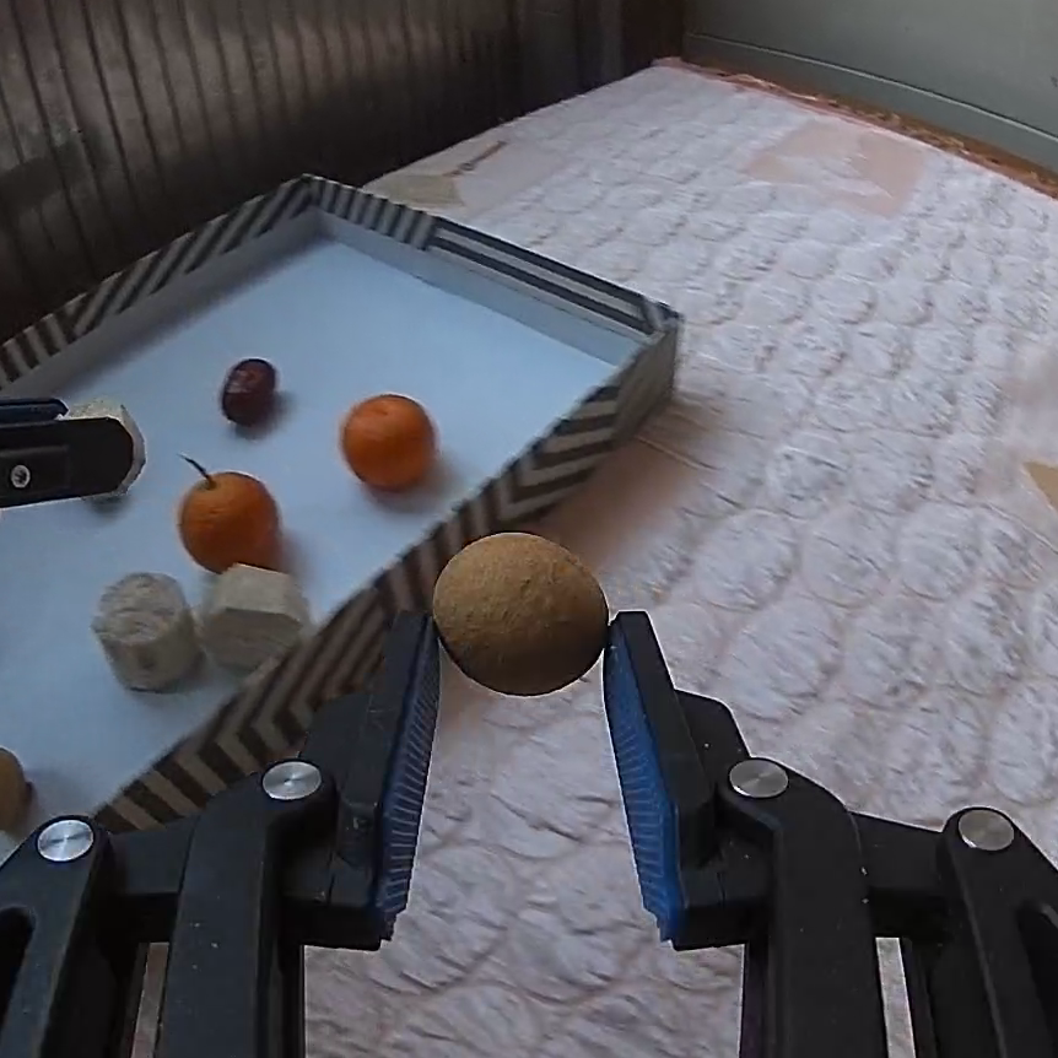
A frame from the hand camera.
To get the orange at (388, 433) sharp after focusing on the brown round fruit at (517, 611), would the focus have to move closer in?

No.

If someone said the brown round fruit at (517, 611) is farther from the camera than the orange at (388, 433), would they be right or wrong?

Wrong.

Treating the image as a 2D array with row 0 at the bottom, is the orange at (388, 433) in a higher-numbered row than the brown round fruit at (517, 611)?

Yes.

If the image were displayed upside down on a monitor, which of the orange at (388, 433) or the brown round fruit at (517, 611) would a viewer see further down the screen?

The orange.

